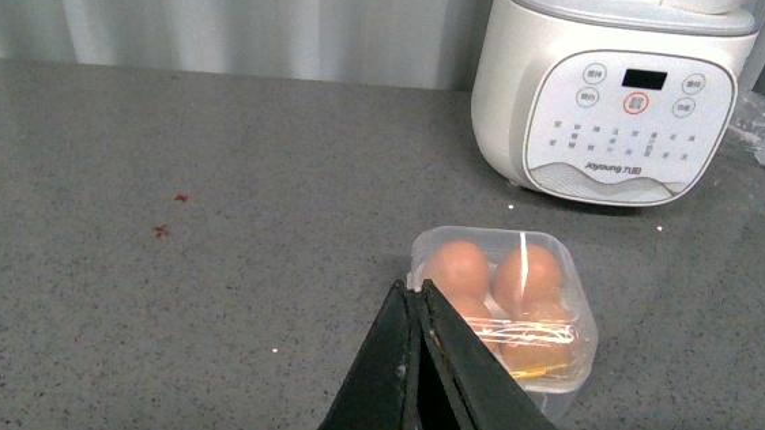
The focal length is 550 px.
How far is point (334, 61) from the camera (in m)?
0.689
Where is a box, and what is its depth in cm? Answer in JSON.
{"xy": [545, 342], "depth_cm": 27.5}
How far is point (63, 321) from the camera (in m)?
0.341
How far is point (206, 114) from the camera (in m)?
0.622
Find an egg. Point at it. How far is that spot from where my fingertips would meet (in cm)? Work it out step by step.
Where the fingertips would meet: at (403, 300), depth ~ 10.2 cm
Egg: at (458, 267), depth ~ 32.3 cm
Ahead = object depth - fingertip depth = 32.3 - 10.2 = 22.1 cm
Right of the fingertips ~ 5.2 cm
Down from the fingertips ~ 2.7 cm
Total distance = sqrt(ahead**2 + right**2 + down**2) = sqrt(22.1**2 + 5.2**2 + 2.7**2) = 22.9 cm
